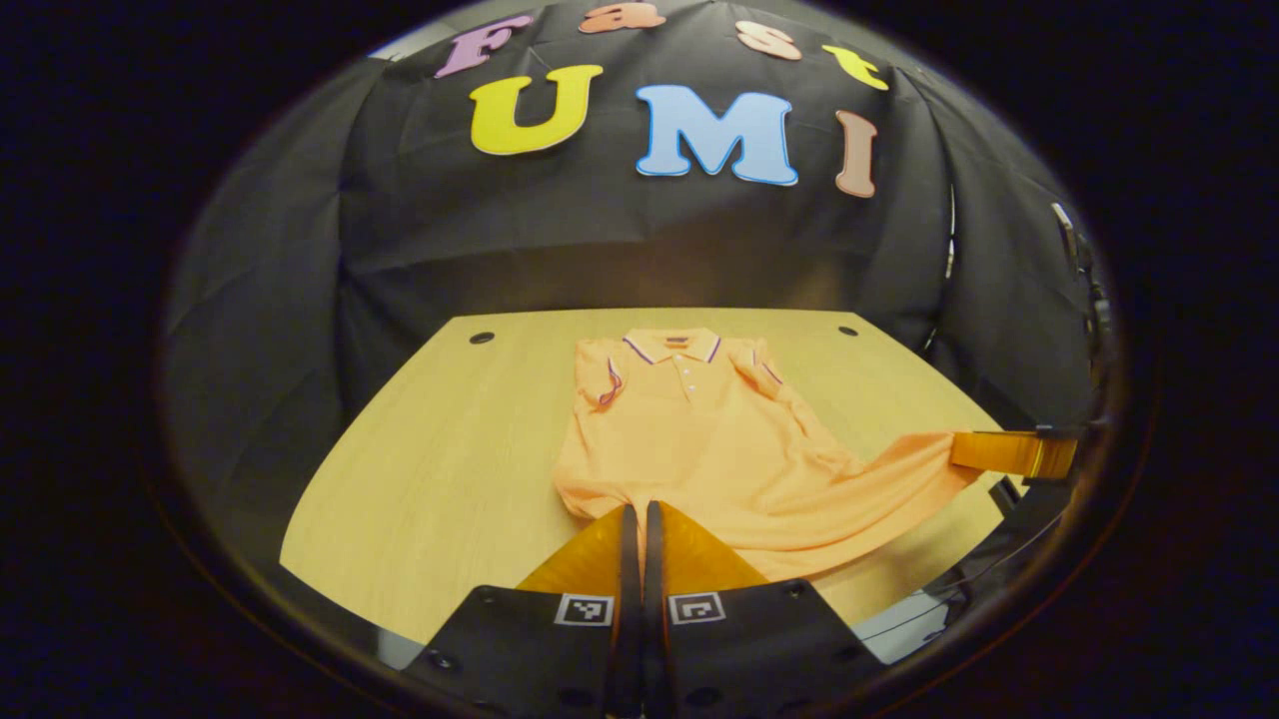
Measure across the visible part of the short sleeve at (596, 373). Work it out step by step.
Real size ≈ 8.1 cm
Edge pixels: (575, 373), (624, 373)
Apparent size = 624 − 575 = 49 px
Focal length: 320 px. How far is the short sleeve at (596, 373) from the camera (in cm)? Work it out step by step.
Distance = focal length × real size / apparent size = 320 × 8.1 / 49 = 52.9 cm
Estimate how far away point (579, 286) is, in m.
0.790
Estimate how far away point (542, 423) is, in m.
0.427
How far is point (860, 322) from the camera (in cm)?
76.9
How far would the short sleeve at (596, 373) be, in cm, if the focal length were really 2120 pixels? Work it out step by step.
Distance = focal length × real size / apparent size = 2120 × 8.1 / 49 = 350.4 cm
